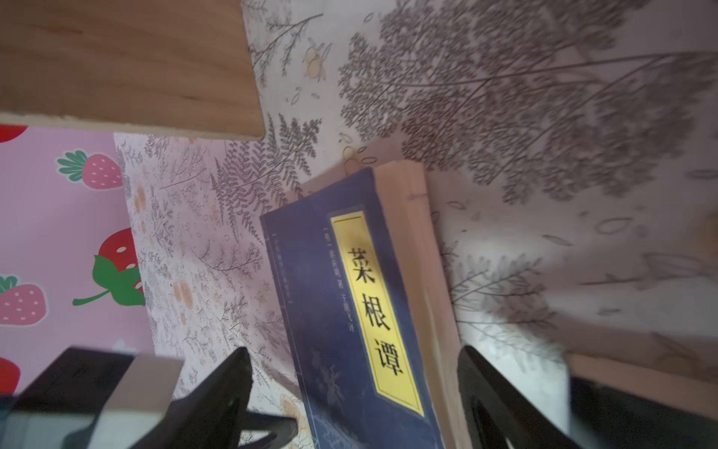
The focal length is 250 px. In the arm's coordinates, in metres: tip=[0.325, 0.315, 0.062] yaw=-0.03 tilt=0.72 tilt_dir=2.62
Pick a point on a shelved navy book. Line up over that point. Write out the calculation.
Shelved navy book: at (360, 365)
Spot straight below the gripper: (388, 334)
Error right in the picture ≈ -0.017 m
Error up in the picture ≈ -0.024 m
Picture right, in the arm's axes = (cos(yaw), sin(yaw)) = (cos(-0.03), sin(-0.03)) = (1.000, -0.030)
Picture up, in the arm's axes = (-sin(yaw), cos(yaw)) = (0.030, 1.000)
Move = error right · picture right + error up · picture up = -0.017 · (1.000, -0.030) + (-0.024) · (0.030, 1.000) = (-0.018, -0.023) m
Target = tip + move = (0.325, 0.315) + (-0.018, -0.023) = (0.307, 0.292) m
Distance to move = √((-0.018)² + (-0.023)²) = 0.029 m
Lined up before the move (within 0.02 m)? 0.029 ≥ 0.02, so no
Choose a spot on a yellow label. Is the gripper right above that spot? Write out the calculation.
Yellow label: at (395, 384)
Spot straight below the gripper: (388, 334)
Error right in the picture ≈ 0.004 m
Error up in the picture ≈ -0.023 m
Picture right, in the arm's axes = (cos(yaw), sin(yaw)) = (cos(-0.03), sin(-0.03)) = (1.000, -0.030)
Picture up, in the arm's axes = (-sin(yaw), cos(yaw)) = (0.030, 1.000)
Move = error right · picture right + error up · picture up = 0.004 · (1.000, -0.030) + (-0.023) · (0.030, 1.000) = (0.003, -0.023) m
Target = tip + move = (0.325, 0.315) + (0.003, -0.023) = (0.328, 0.292) m
Distance to move = √(0.003² + (-0.023)²) = 0.023 m
Lined up (within 0.02 m)? 0.023 ≥ 0.02, so no
